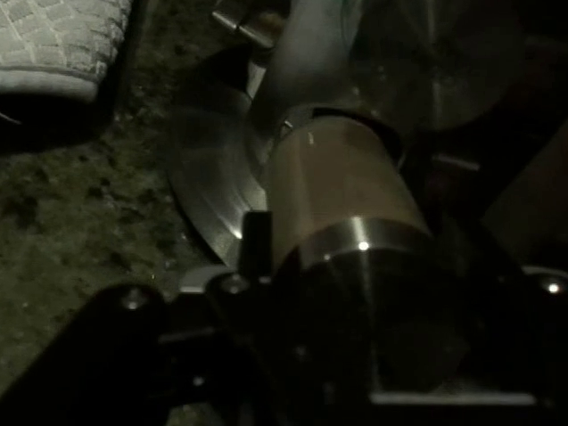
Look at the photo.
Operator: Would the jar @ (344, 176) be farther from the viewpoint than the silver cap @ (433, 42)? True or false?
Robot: False
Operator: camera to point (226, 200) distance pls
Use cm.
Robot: Approx. 26.7 centimetres
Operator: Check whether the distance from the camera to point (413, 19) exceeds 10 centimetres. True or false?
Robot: True
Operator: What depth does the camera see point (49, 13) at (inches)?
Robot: Approx. 11.2 inches
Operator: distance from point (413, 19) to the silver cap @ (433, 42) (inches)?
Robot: Approx. 0.4 inches
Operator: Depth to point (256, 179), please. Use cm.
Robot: Approx. 27.0 centimetres
